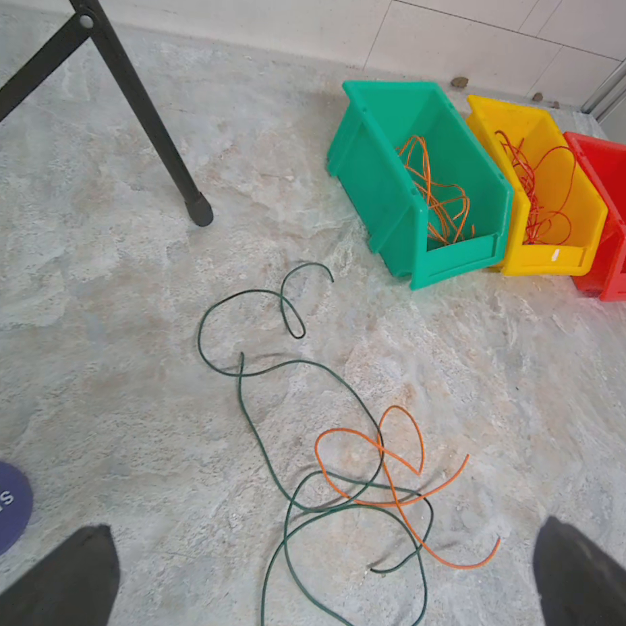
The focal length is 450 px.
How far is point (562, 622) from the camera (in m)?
0.082
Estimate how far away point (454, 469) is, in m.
0.342
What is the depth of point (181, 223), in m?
0.363
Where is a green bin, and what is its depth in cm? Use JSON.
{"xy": [393, 110], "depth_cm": 45.1}
